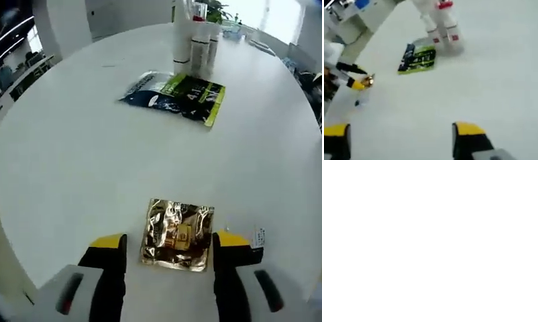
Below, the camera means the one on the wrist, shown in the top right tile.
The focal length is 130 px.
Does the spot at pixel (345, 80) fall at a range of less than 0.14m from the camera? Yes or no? No
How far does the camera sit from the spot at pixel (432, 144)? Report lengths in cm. Approx. 21.7cm
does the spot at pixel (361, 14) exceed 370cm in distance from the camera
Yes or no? No
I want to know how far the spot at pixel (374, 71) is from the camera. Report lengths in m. Approx. 0.434m
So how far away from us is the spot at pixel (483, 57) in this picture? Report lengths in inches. Approx. 11.6in
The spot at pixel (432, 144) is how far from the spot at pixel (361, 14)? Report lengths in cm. Approx. 304.8cm
